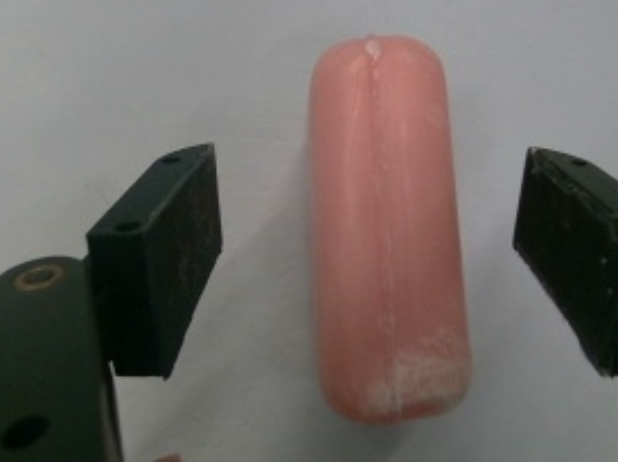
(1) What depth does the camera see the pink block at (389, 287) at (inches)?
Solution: 3.6 inches
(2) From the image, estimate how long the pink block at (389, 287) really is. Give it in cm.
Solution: 7.4 centimeters
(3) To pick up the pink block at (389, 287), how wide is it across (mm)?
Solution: 28 millimeters
